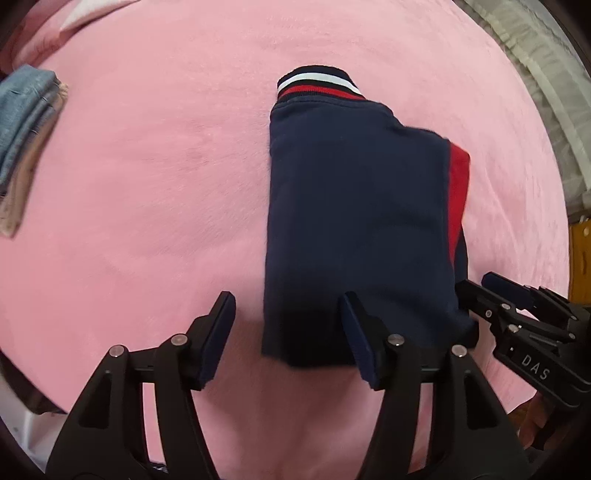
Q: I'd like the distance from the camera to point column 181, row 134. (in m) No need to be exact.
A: 0.17 metres
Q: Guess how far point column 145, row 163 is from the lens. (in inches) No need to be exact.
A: 6 inches
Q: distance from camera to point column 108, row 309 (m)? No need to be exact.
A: 0.14 metres
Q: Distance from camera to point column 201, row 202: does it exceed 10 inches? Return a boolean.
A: false
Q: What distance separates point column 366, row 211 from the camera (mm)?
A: 131 millimetres
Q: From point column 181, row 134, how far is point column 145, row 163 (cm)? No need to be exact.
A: 4 centimetres
